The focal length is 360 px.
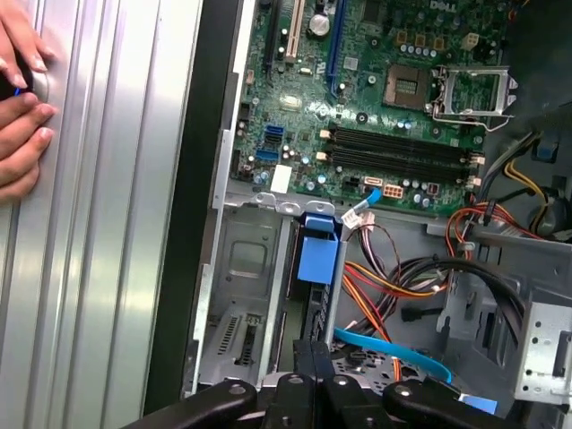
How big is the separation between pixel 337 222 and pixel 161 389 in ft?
0.459

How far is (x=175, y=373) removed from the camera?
198 mm

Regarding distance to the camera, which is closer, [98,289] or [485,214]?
[485,214]

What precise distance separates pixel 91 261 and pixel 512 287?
394 mm

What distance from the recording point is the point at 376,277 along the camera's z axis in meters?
0.298

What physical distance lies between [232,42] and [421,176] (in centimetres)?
23.4

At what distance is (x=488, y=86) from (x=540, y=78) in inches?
2.23

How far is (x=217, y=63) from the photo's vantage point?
193mm

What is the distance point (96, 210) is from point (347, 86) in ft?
0.940

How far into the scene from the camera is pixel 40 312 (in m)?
0.368

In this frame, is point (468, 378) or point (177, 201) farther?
point (468, 378)

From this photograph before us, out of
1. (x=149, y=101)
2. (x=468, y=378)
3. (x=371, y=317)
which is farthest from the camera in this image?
(x=149, y=101)

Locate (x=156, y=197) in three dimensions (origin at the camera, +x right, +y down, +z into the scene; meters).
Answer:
(-0.135, -0.018, 0.369)

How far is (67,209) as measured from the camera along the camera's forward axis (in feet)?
1.201

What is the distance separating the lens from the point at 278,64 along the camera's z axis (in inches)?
13.75

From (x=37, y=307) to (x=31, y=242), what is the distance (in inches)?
2.72

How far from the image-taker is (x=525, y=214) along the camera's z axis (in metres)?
0.370

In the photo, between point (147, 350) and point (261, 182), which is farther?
point (147, 350)

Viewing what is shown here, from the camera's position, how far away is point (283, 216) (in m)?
0.216

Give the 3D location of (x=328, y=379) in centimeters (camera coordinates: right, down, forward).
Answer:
(1.4, 5.4, 11.5)

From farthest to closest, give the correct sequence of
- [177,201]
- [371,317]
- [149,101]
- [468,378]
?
[149,101] → [468,378] → [371,317] → [177,201]

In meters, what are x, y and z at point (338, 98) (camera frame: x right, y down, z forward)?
(0.052, -0.115, 0.353)

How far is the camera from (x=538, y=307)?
0.213 meters
